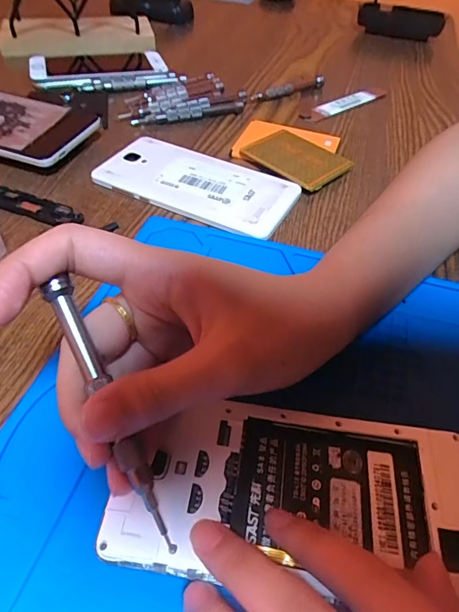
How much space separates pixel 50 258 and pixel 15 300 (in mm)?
18

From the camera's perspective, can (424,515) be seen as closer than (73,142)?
Yes

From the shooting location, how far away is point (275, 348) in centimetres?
15.4

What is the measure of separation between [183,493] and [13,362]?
11.0 centimetres

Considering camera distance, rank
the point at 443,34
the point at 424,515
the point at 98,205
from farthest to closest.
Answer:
the point at 443,34, the point at 98,205, the point at 424,515

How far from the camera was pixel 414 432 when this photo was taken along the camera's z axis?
0.183m

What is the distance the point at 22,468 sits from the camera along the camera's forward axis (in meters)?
0.173

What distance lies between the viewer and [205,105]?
1.325 ft

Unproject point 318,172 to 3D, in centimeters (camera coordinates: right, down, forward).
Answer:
(6.7, -10.1, 32.7)

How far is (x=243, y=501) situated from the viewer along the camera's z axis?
16.6cm

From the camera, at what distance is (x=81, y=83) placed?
0.430 metres

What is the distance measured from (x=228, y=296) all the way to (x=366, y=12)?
2.144ft

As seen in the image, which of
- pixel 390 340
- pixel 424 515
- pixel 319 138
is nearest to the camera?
pixel 424 515

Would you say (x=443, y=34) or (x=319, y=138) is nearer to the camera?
(x=319, y=138)

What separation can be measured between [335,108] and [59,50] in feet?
1.094

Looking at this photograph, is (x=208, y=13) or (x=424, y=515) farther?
(x=208, y=13)

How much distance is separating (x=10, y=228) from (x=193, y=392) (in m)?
0.204

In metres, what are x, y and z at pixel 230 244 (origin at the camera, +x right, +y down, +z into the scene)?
(0.001, -0.039, 0.279)

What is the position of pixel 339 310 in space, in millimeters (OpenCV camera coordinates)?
(45, 2, 175)

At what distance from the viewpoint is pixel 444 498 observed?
0.540 feet

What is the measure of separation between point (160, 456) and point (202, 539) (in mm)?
37

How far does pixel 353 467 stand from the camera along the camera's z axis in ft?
0.584

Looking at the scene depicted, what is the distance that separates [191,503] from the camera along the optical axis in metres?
0.160
